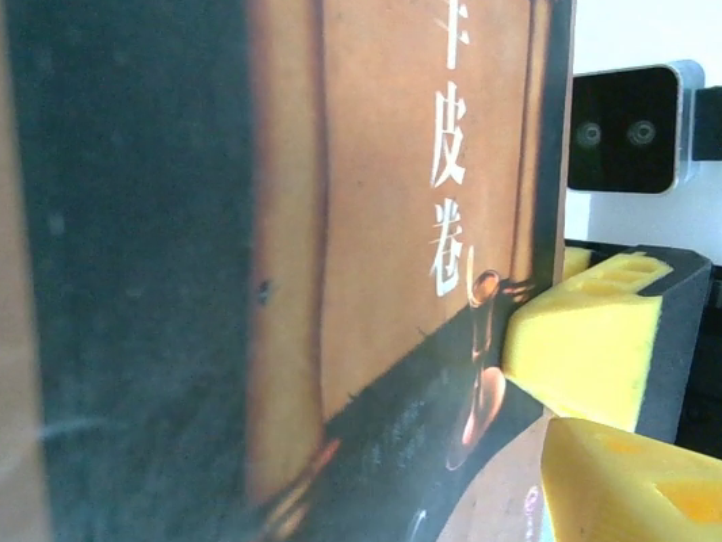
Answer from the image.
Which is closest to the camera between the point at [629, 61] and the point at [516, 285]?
I'd say the point at [516, 285].

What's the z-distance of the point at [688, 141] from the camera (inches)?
About 6.7 inches from the camera.

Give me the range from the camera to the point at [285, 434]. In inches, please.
Close to 2.6 inches.

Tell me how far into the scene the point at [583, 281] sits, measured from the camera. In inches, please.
Looks like 5.3 inches.

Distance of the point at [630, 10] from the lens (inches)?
It's 20.8 inches away.

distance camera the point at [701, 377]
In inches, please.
Maybe 6.1 inches.

